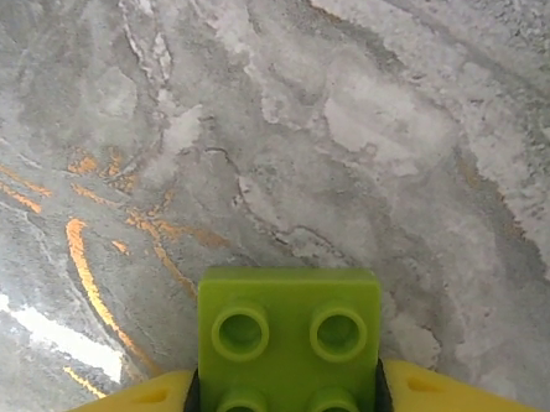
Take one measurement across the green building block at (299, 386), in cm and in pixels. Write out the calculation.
True size: about 3.0 cm
Edges: (200, 386), (373, 386)
Size in pixels = 373 - 200 = 173 px
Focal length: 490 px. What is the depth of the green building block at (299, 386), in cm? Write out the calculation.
Depth = focal length * true size / size in pixels = 490 * 3.0 / 173 = 8.5 cm
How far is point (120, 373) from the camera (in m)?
0.095
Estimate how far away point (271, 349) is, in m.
0.081
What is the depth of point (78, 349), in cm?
9.4
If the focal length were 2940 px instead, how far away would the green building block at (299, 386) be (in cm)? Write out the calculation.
Depth = focal length * true size / size in pixels = 2940 * 3.0 / 173 = 51.0 cm
